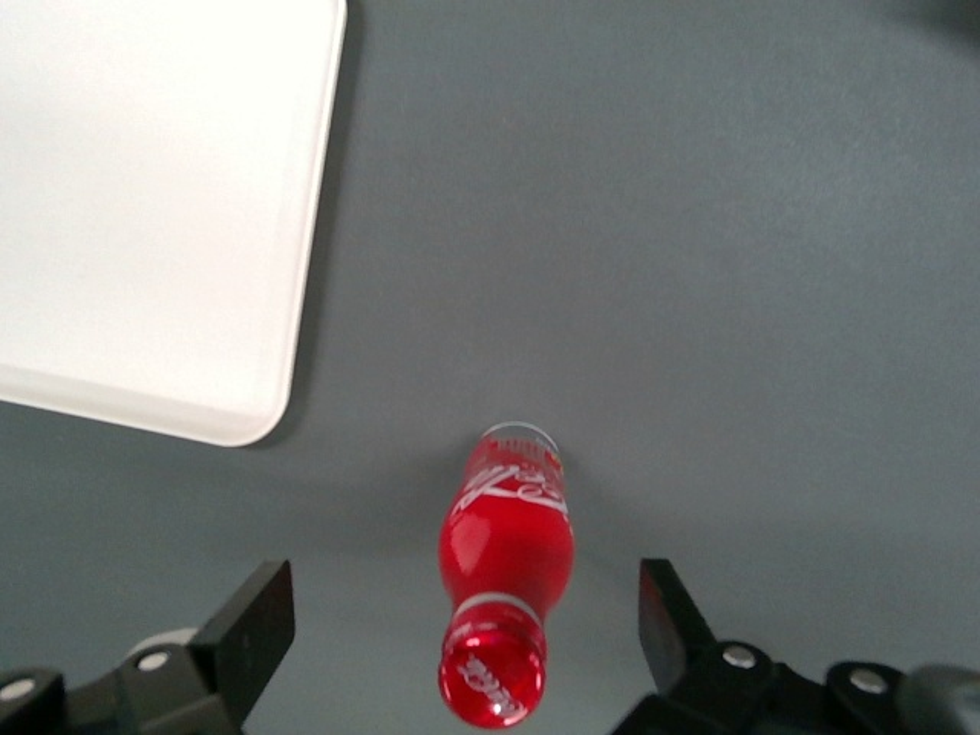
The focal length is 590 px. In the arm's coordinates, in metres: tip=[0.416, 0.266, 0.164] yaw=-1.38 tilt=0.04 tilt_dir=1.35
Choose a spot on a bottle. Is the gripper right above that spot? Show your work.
Bottle: pixel (509, 588)
Spot straight below the gripper: (480, 482)
Gap right in the image ≈ 0.012 m
Gap up in the image ≈ -0.017 m
Image right, in the arm's axes = (cos(yaw), sin(yaw)) = (cos(-1.38), sin(-1.38)) = (0.190, -0.982)
Image up, in the arm's axes = (-sin(yaw), cos(yaw)) = (0.982, 0.190)
Move = gap right × image right + gap up × image up = 0.012 × (0.190, -0.982) + (-0.017) × (0.982, 0.190) = (-0.014, -0.015) m
Target = tip + move = (0.416, 0.266) + (-0.014, -0.015) = (0.402, 0.251) m
Distance to move = √((-0.014)² + (-0.015)²) = 0.021 m
Lined up (within 0.02 m)? 0.021 ≥ 0.02, so no
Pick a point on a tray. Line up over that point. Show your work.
Tray: pixel (170, 213)
Spot straight below the gripper: (480, 482)
Gap right in the image ≈ -0.174 m
Gap up in the image ≈ 0.121 m
Image right, in the arm's axes = (cos(yaw), sin(yaw)) = (cos(-1.38), sin(-1.38)) = (0.190, -0.982)
Image up, in the arm's axes = (-sin(yaw), cos(yaw)) = (0.982, 0.190)
Move = gap right × image right + gap up × image up = -0.174 × (0.190, -0.982) + 0.121 × (0.982, 0.190) = (0.086, 0.194) m
Target = tip + move = (0.416, 0.266) + (0.086, 0.194) = (0.502, 0.460) m
Distance to move = √(0.086² + 0.194²) = 0.212 m
Lined up to begin with (within 0.02 m)? 0.212 ≥ 0.02, so no
